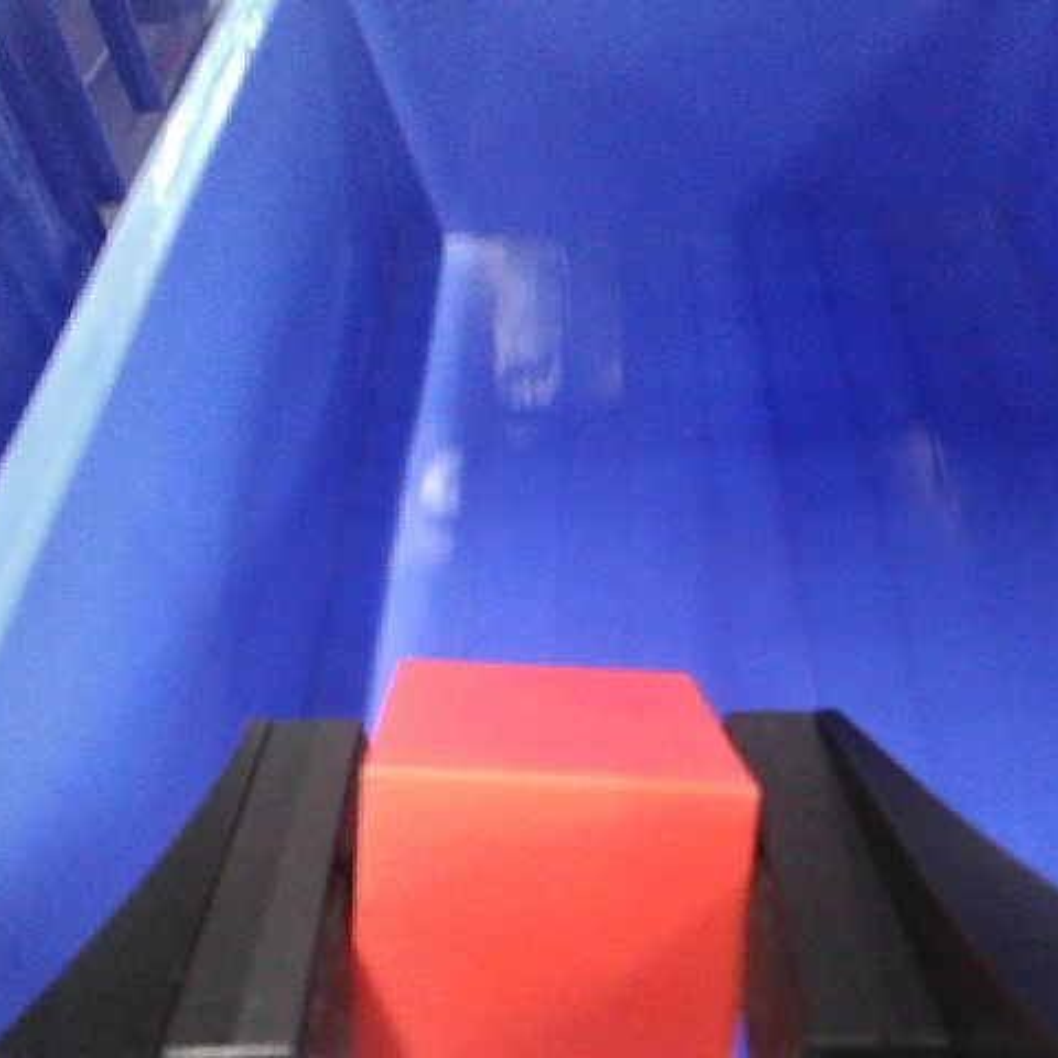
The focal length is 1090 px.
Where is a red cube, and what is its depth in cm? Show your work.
Location: (554, 854)
Endpoints: (357, 857), (749, 876)
Apparent size = √((749 − 357)² + (876 − 857)²) = 392 px
Actual size ≈ 3.3 cm
Depth = focal length × actual size / apparent size = 1090 × 3.3 / 392 = 9.2 cm
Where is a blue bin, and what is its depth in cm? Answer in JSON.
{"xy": [774, 351], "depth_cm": 50.3}
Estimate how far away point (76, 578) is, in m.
0.260
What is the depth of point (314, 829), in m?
0.090
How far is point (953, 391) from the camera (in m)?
0.475
